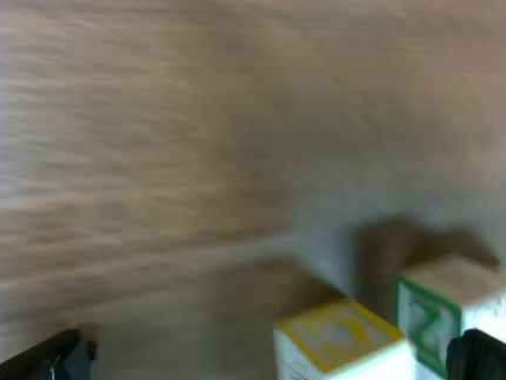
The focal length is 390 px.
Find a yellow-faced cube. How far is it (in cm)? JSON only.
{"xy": [345, 359], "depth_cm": 10.4}
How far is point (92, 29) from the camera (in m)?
0.086
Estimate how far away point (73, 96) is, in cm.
8.7
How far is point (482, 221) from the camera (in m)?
0.155
